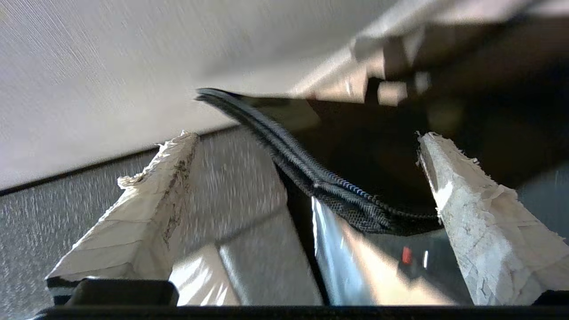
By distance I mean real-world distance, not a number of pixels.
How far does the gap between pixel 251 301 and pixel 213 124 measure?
46.1cm

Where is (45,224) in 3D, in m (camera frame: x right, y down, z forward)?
(-0.484, 0.123, 0.574)

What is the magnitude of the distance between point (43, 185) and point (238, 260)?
1.495 ft

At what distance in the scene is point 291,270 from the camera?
0.804 metres

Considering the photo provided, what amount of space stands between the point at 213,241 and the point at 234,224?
0.214 ft

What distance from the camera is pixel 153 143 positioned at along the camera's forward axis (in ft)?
2.079

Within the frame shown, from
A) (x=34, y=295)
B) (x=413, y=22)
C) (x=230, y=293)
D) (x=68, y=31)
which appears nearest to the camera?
(x=68, y=31)

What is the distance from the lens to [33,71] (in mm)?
215

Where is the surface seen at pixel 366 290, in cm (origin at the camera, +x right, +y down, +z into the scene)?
(21.0, 33.3, 74.6)

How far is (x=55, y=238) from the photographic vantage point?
0.578 metres

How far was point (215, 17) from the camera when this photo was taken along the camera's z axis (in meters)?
0.226

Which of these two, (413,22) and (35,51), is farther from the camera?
(413,22)

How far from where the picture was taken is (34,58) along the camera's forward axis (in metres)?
0.199

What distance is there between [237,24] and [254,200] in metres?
0.550

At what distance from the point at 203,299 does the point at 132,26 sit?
0.673 meters

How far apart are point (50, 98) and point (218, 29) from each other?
173mm

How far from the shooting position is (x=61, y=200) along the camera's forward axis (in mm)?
589

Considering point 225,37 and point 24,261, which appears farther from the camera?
point 24,261

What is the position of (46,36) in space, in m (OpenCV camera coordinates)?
(-0.152, -0.081, 0.181)

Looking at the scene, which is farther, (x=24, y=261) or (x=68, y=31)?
(x=24, y=261)

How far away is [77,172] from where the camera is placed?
2.007 ft

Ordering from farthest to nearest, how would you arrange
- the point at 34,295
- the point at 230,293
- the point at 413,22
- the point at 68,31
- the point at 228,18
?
the point at 230,293
the point at 34,295
the point at 413,22
the point at 228,18
the point at 68,31

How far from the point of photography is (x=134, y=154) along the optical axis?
656 mm
